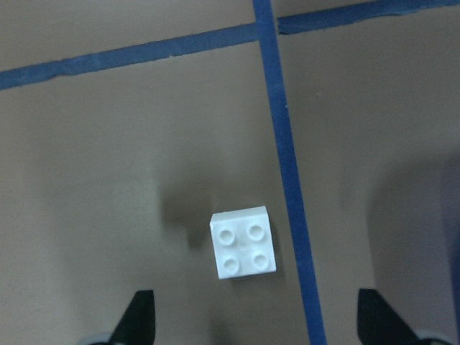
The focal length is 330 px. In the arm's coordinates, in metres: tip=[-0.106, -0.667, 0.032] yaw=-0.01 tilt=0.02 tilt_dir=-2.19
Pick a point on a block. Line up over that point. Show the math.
Block: pixel (240, 233)
Where the gripper would land: (255, 277)
Offset right in the image ≈ -0.007 m
Offset up in the image ≈ 0.023 m
Image right, in the arm's axes = (cos(yaw), sin(yaw)) = (cos(-0.01), sin(-0.01)) = (1.000, -0.010)
Image up, in the arm's axes = (-sin(yaw), cos(yaw)) = (0.010, 1.000)
Move = offset right × image right + offset up × image up = -0.007 × (1.000, -0.010) + 0.023 × (0.010, 1.000) = (-0.007, 0.023) m
New position = tip + move = (-0.106, -0.667) + (-0.007, 0.023) = (-0.113, -0.644) m
Distance to move = √((-0.007)² + 0.023²) = 0.024 m
Lined up to begin with (within 0.02 m)? 0.024 ≥ 0.02, so no
